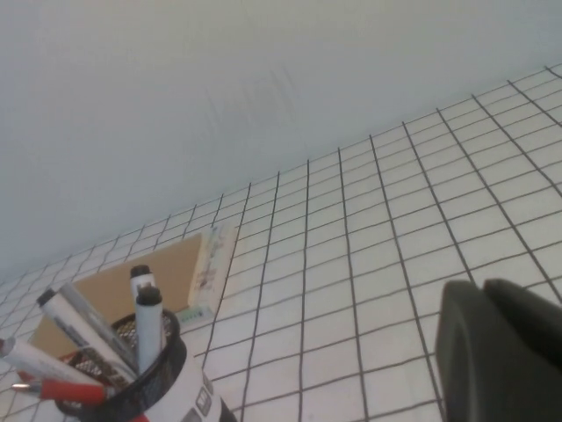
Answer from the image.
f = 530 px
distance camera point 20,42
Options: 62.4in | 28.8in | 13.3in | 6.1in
28.8in
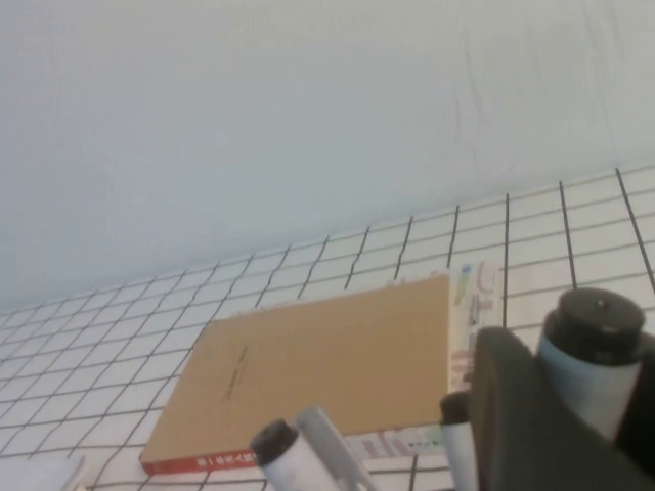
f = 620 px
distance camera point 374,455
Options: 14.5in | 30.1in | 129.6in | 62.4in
14.5in
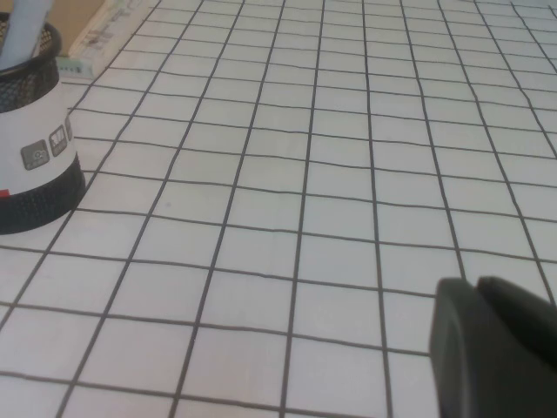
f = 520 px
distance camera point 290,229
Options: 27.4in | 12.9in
12.9in
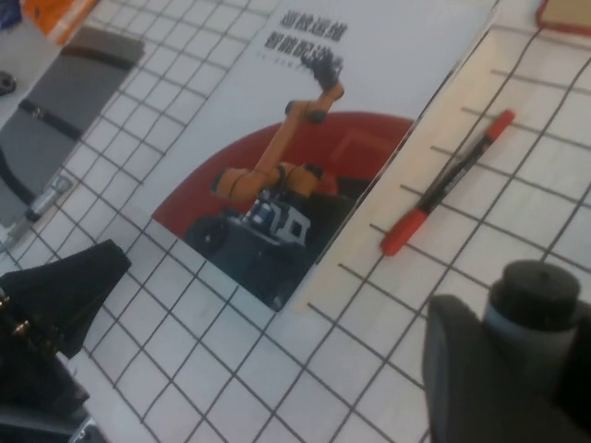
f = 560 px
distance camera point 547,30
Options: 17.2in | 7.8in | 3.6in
17.2in
